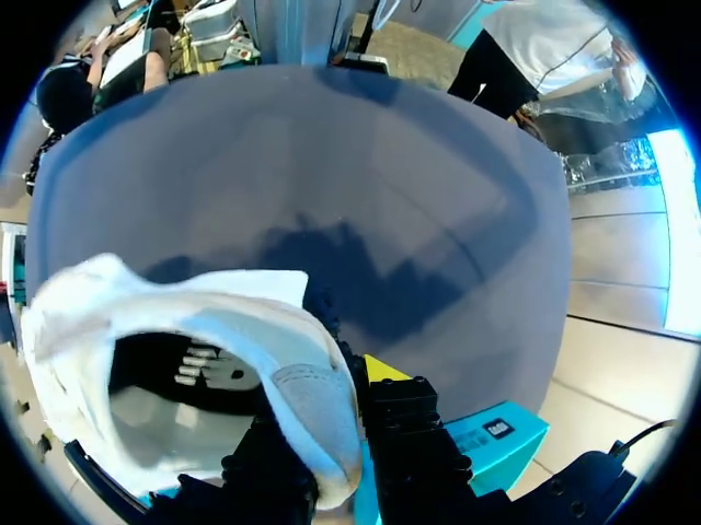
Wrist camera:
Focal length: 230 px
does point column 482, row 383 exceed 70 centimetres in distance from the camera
no
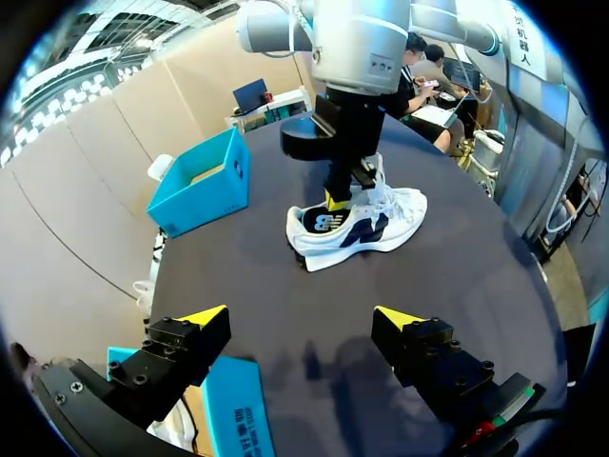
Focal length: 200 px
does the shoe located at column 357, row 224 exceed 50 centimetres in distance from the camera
no
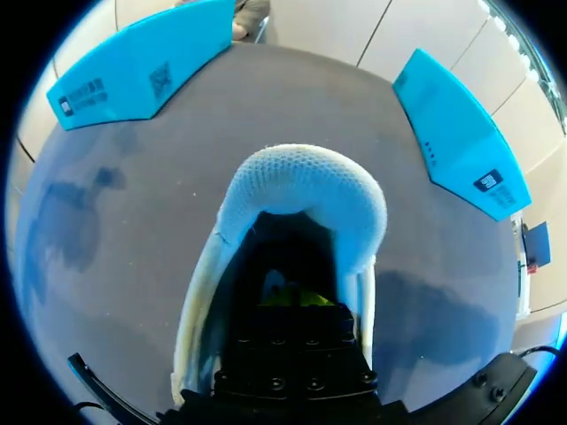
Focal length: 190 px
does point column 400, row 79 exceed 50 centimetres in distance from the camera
no
